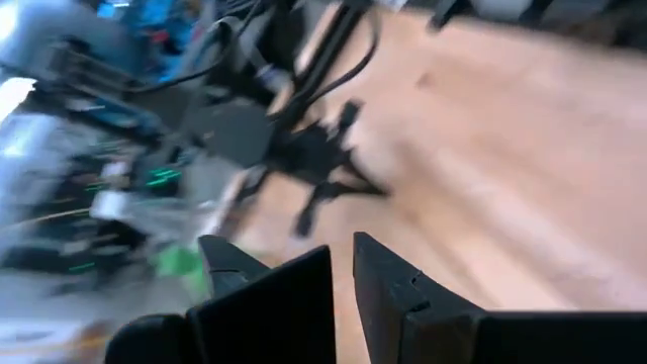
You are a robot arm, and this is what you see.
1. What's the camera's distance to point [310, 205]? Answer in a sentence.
Point [310, 205] appears at a camera distance of 16.5 in.
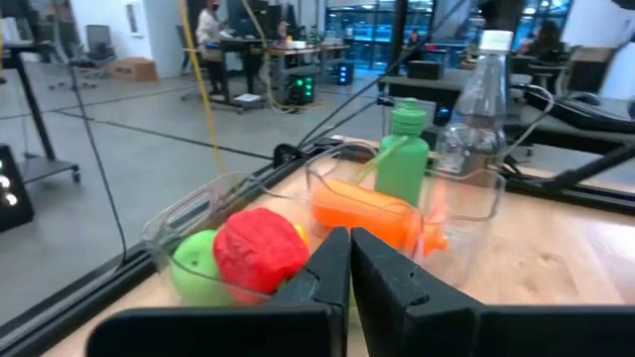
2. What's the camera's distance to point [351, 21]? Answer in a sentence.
Point [351, 21] appears at a camera distance of 201.2 in.
